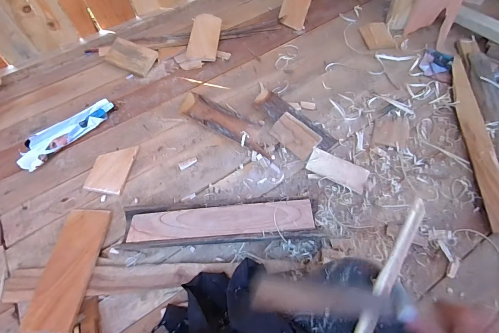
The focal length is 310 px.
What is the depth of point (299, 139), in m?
0.785
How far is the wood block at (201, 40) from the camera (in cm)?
102.7
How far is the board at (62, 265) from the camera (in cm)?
64.3
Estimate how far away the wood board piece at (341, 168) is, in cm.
73.7
